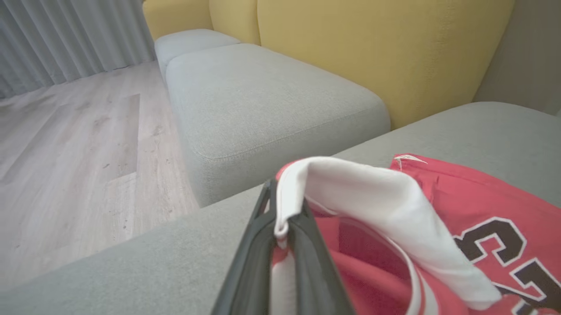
lens-to-spot at pixel (112,105) distance (centimeters):
168.9
the spot at pixel (65,253) distance to camera (centimeters):
67.6
the garment seen at (460,205) depth from viewpoint (centimeters):
23.1
real distance the spot at pixel (209,203) to the garment seen at (460,205) (centimeters):
43.9
viewer distance to the spot at pixel (69,172) (centimeters):
102.5
